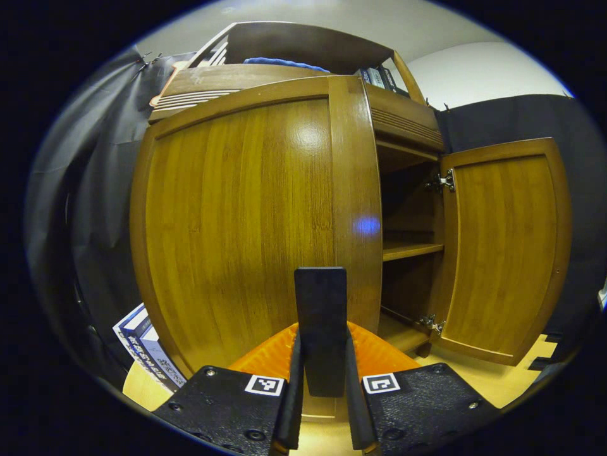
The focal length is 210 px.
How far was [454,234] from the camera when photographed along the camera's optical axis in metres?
0.326

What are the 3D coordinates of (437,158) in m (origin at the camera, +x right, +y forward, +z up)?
(0.282, 0.347, 0.171)

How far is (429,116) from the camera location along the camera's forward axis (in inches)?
13.15

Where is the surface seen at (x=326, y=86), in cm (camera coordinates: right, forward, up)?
(1.8, 14.0, 14.2)

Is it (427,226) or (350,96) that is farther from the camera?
(427,226)

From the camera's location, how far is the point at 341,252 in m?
0.144

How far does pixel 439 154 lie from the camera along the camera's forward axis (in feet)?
1.128

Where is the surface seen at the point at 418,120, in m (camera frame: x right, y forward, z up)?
(0.232, 0.320, 0.254)

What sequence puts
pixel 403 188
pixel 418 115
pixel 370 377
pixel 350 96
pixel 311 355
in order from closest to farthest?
pixel 370 377
pixel 311 355
pixel 350 96
pixel 418 115
pixel 403 188

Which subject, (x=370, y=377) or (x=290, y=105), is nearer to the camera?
(x=370, y=377)

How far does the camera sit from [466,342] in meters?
0.275

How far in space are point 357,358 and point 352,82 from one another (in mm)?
236

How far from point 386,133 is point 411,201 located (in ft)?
0.766

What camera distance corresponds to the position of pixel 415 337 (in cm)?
39.7

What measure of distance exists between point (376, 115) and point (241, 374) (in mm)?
393

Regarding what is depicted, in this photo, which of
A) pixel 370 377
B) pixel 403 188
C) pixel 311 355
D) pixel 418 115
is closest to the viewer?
pixel 370 377

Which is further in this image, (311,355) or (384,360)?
(311,355)

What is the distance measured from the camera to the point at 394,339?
414 millimetres

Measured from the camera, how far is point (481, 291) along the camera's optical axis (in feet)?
0.865

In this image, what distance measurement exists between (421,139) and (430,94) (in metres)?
1.341

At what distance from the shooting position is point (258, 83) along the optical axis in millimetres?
227

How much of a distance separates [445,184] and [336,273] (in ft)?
1.239

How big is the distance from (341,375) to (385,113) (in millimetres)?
410
